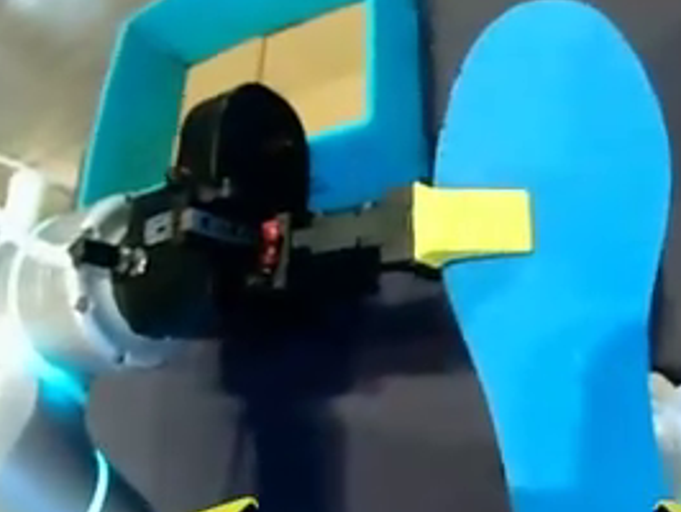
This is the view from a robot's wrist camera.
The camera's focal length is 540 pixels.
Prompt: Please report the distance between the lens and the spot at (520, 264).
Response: Roughly 17.9cm.

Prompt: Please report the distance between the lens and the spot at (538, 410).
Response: Roughly 17.4cm.

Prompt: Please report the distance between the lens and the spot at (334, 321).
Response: Roughly 53.4cm.

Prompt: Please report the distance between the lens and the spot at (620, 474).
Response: Roughly 16.3cm.

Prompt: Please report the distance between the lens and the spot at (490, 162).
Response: Roughly 19.2cm.

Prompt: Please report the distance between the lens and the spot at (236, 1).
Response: Roughly 63.6cm.

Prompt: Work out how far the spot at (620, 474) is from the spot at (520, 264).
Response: Roughly 8.6cm.

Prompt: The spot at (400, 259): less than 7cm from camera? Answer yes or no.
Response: No.

